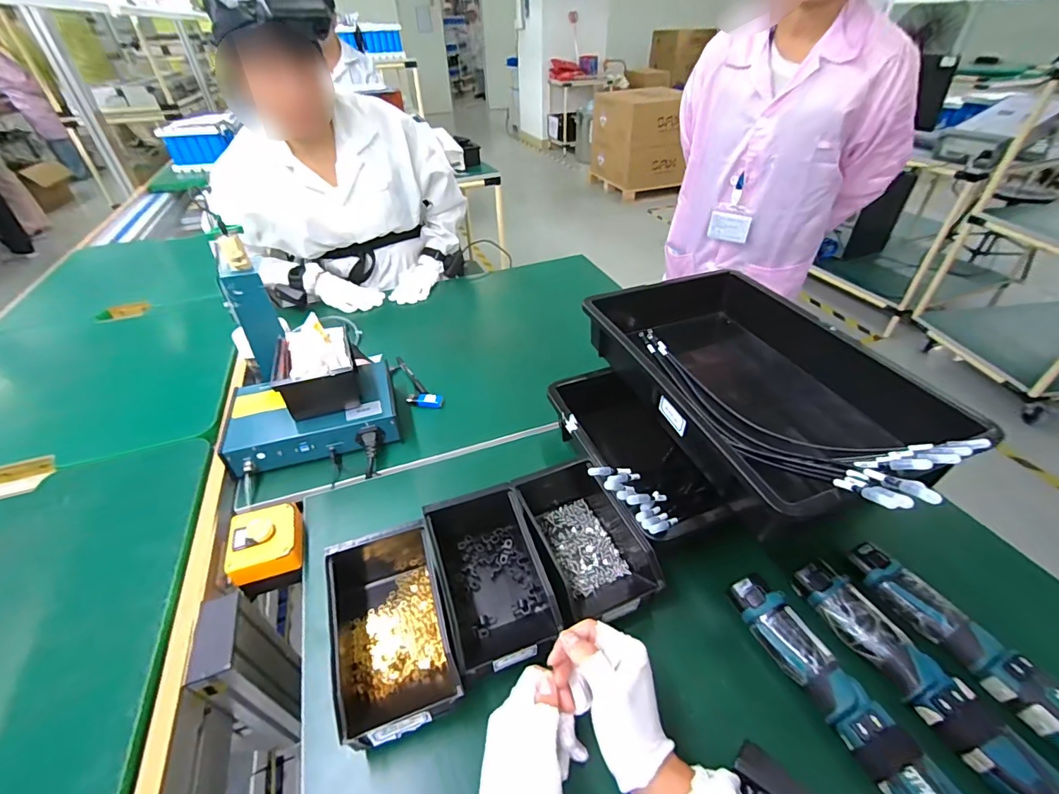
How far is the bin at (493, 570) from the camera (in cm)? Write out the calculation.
Edges: (469, 497), (518, 663)
Real span ≈ 18.9 cm
Span in pixels = √((518 - 469)² + (663 - 497)²) = 173 px
Focal length ≈ 450 px
Distance = focal length × real span / span in pixels = 450 × 18.9 / 173 = 49.2 cm
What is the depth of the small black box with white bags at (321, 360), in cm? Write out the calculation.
Edges: (311, 312), (311, 418)
Real span ≈ 16.2 cm
Span in pixels = 418 - 312 = 106 px
Distance = focal length × real span / span in pixels = 450 × 16.2 / 106 = 68.8 cm
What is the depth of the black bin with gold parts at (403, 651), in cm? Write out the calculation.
Edges: (358, 540), (403, 737)
Real span ≈ 20.2 cm
Span in pixels = √((403 - 358)² + (737 - 540)²) = 202 px
Distance = focal length × real span / span in pixels = 450 × 20.2 / 202 = 45.0 cm
